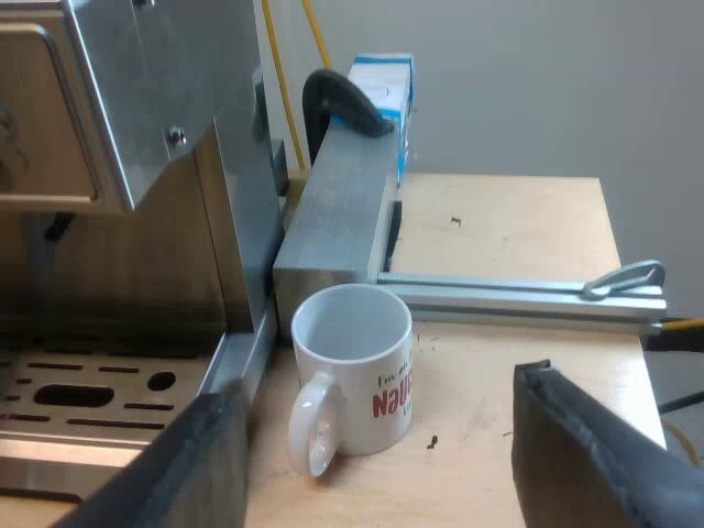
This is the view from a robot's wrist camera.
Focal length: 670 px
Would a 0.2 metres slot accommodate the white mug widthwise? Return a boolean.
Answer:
true
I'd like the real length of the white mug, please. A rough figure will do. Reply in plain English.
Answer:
The longest side of the white mug is approximately 0.12 metres.
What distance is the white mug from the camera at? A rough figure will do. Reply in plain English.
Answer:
Relative to the camera, the white mug sits at a depth of 0.43 metres.
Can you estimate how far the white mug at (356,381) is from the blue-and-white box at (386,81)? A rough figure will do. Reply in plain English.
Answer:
Measured point to point, the blue-and-white box and the white mug are 0.48 metres apart.
